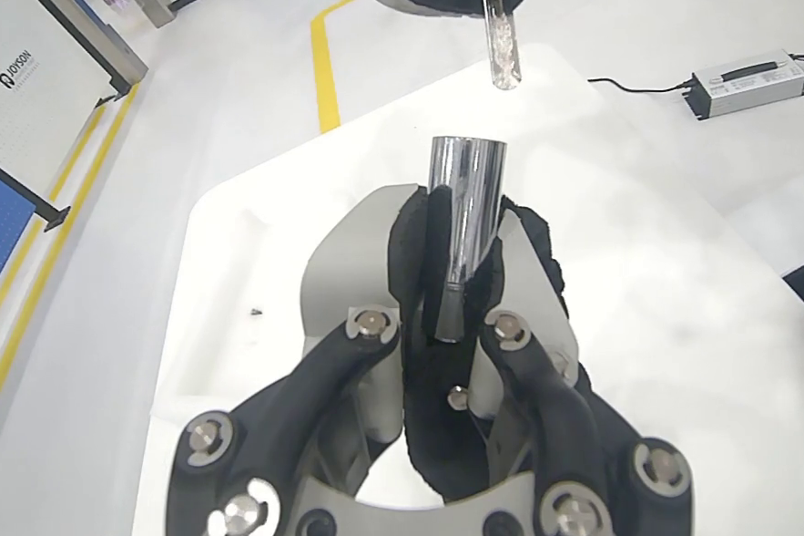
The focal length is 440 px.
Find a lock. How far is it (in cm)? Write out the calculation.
Position in the image: (470, 176)
Edge pixels: (455, 295), (469, 137)
Apparent span = √((469 − 455)² + (295 − 137)²) = 159 px
Actual span ≈ 3.8 cm
Distance from the camera = focal length × actual span ÷ apparent span = 440 × 3.8 ÷ 159 = 10.5 cm
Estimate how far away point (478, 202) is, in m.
0.102
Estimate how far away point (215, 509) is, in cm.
6.1
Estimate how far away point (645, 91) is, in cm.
138.5
